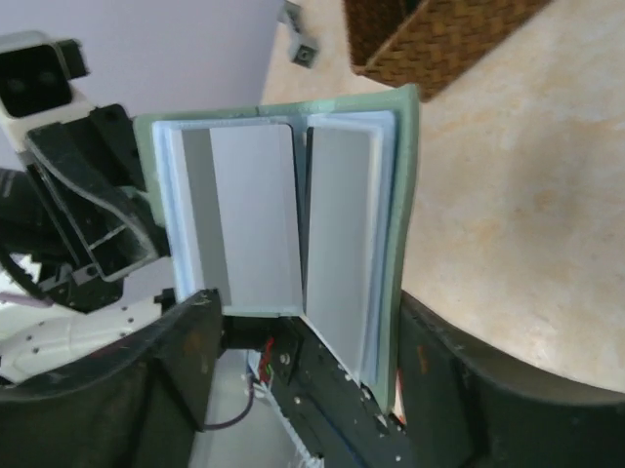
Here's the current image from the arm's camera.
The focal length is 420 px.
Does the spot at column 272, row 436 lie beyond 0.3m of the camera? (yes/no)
Yes
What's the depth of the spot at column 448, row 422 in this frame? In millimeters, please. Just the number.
85
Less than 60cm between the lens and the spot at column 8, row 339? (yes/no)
Yes
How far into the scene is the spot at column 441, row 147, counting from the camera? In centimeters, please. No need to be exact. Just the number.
36
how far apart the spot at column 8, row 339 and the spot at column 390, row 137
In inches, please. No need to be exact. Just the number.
20
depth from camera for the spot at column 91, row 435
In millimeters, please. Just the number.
61
